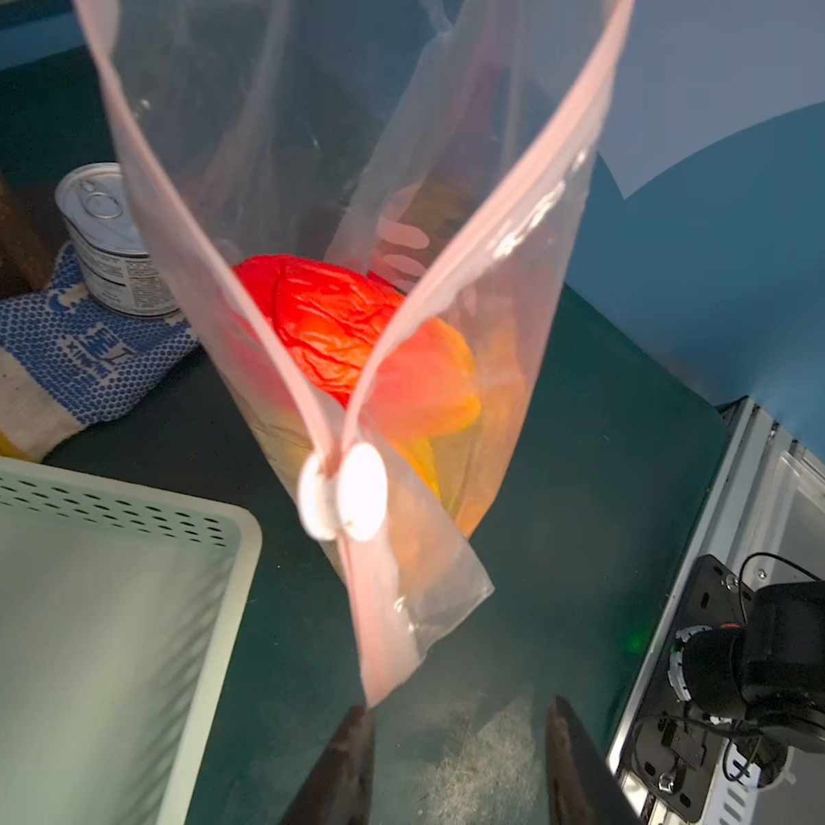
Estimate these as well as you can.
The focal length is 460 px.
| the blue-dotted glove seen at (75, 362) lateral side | left |
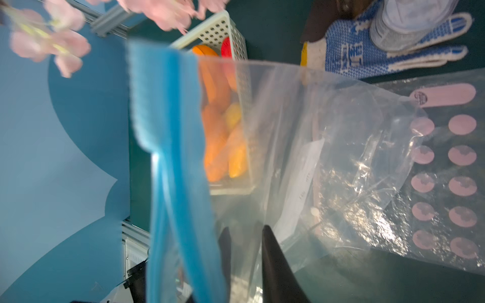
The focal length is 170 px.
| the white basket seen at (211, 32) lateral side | left |
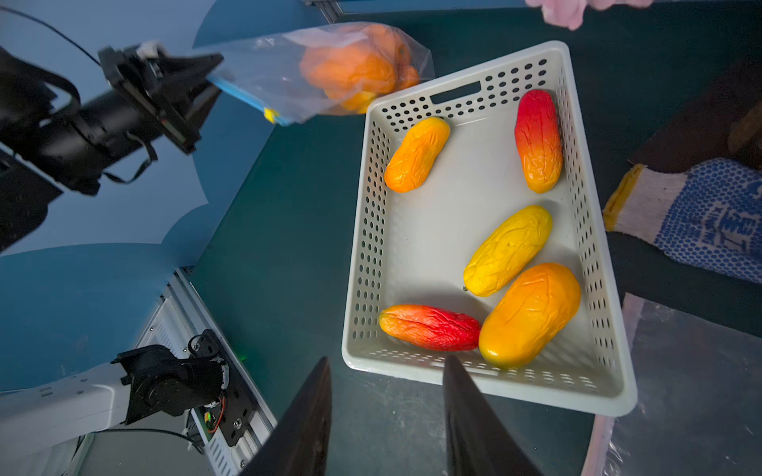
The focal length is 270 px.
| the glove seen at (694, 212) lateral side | right |
